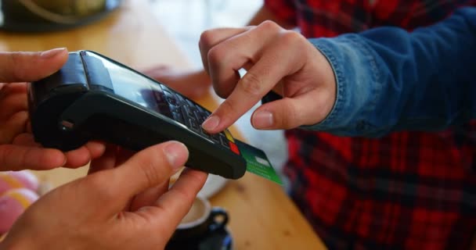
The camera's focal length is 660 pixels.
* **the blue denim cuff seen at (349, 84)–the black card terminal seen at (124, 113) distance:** 19 cm
